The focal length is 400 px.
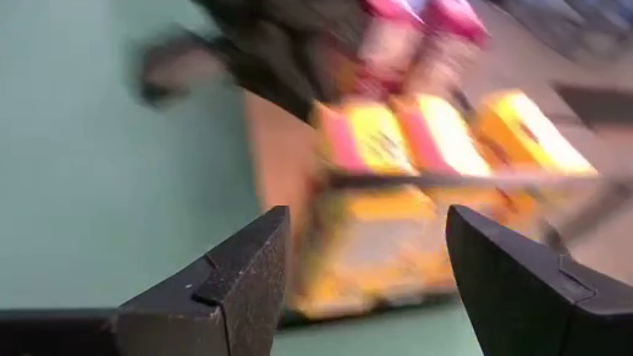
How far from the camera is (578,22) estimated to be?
3029mm

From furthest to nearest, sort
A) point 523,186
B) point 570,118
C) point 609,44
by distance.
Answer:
point 609,44 > point 570,118 > point 523,186

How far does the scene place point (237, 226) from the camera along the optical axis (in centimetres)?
34.7

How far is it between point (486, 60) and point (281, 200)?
2508 mm

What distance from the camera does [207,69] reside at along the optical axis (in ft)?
0.799

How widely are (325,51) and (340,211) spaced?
12.2 centimetres

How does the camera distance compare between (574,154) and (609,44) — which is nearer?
(574,154)

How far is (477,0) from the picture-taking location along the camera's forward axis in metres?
3.078

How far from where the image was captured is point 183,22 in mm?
516

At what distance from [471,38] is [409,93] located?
75 mm

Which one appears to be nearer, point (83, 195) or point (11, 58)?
point (83, 195)

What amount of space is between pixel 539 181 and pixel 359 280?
0.414 ft

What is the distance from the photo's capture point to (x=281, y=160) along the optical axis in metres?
0.345

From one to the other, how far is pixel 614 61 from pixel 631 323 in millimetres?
3772

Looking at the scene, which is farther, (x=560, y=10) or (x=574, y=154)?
(x=560, y=10)

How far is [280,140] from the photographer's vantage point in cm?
36.1

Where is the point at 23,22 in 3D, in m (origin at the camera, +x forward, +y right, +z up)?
(0.444, -0.320, 0.170)

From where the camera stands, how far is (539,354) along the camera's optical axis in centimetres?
6.8

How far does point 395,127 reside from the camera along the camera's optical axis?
0.706 feet

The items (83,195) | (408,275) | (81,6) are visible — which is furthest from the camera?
(81,6)

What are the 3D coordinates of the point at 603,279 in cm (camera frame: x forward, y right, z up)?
(6.5, 4.9, -1.7)

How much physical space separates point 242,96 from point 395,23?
0.204 meters

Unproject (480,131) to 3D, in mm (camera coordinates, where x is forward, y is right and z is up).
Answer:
(266, 113, 32)
